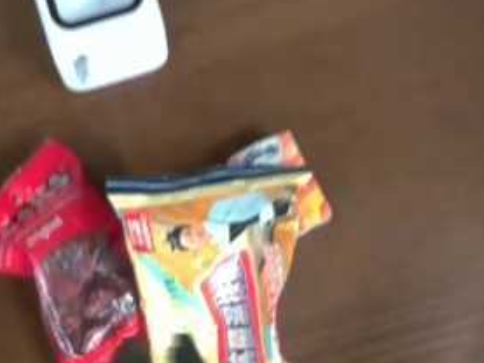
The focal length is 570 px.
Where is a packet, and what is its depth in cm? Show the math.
Position in the image: (42, 234)
Edges: (1, 188), (123, 341)
Size in pixels = sqrt((123 - 1)^2 + (341 - 188)^2) = 196 px
Actual size ≈ 14.0 cm
Depth = focal length * actual size / size in pixels = 570 * 14.0 / 196 = 40.7 cm
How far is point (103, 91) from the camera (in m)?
0.487
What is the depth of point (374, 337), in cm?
42.1
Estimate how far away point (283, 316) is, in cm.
42.9
